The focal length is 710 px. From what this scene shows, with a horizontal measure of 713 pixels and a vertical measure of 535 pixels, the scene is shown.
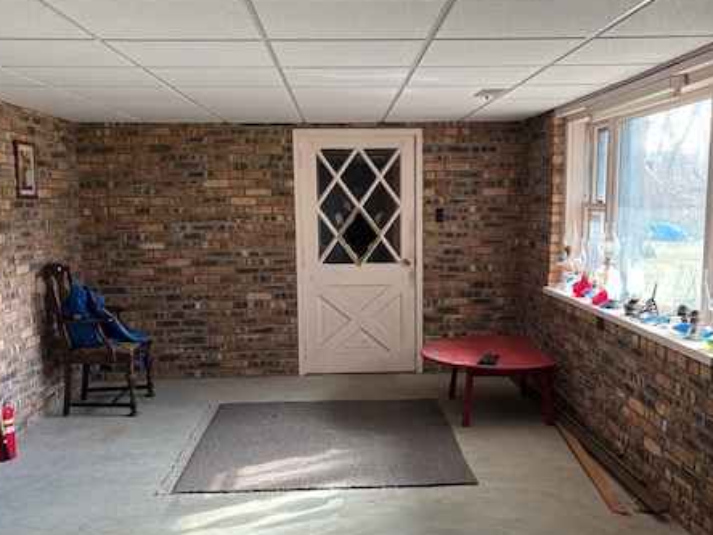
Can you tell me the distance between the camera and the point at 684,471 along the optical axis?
11.2 ft

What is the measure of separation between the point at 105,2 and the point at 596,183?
12.8ft

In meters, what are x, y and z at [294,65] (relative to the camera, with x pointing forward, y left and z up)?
(3.58, 0.31, 1.01)

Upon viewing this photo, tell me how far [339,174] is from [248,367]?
195 centimetres

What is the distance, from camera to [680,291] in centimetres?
397

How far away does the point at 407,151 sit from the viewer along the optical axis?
6.41 m

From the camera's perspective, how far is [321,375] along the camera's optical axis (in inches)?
257

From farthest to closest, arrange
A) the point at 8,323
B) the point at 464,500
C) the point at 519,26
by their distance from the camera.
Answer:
the point at 8,323, the point at 464,500, the point at 519,26

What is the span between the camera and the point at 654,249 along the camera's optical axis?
432 cm

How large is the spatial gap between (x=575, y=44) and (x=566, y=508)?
227 centimetres

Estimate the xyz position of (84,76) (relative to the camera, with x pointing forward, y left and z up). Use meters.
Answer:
(3.89, 1.47, 1.03)

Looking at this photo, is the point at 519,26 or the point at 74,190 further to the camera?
the point at 74,190

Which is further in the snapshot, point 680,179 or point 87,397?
point 87,397

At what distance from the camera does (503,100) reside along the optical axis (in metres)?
4.97

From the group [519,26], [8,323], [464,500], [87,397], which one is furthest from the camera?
[87,397]

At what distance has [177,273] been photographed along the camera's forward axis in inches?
253

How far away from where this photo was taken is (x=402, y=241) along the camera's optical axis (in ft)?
21.3

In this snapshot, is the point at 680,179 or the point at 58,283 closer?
the point at 680,179

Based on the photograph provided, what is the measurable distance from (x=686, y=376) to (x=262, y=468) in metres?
2.41

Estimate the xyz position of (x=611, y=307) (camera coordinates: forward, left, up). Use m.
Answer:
(4.52, -1.63, -0.26)

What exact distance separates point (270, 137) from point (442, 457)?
3329 millimetres

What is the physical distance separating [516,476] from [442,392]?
1863mm

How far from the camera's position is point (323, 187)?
646cm
